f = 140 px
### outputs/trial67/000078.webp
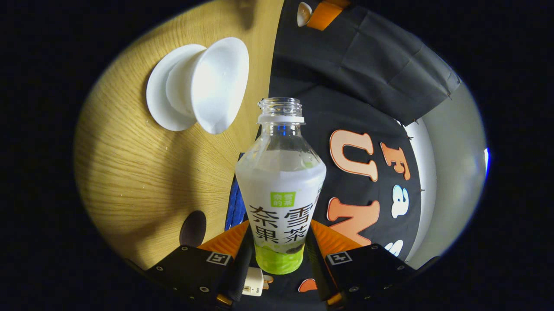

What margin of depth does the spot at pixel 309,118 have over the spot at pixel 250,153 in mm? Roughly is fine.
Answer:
595 mm
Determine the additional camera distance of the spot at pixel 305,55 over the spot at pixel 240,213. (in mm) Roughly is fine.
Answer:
290 mm
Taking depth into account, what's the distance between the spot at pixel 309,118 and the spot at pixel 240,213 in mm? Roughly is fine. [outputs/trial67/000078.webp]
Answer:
586 mm
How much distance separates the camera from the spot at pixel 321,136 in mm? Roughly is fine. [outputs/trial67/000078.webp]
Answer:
655 mm
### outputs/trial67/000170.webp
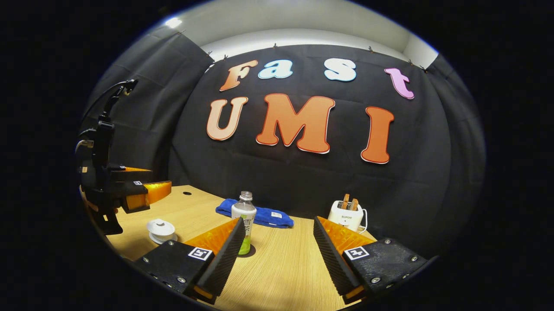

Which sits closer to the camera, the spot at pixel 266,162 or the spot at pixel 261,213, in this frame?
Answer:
The spot at pixel 261,213
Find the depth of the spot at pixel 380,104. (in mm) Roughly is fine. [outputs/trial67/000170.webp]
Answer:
531 mm
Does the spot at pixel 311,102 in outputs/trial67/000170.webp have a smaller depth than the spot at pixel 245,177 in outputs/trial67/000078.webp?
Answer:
Nope
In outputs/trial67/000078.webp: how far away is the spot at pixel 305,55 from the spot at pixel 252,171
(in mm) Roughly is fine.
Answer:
1028 mm
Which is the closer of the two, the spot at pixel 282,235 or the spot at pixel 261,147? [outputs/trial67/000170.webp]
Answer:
The spot at pixel 282,235
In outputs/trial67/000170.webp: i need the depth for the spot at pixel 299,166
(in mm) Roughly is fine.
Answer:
652 mm
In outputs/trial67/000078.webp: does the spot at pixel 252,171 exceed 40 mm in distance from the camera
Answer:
Yep
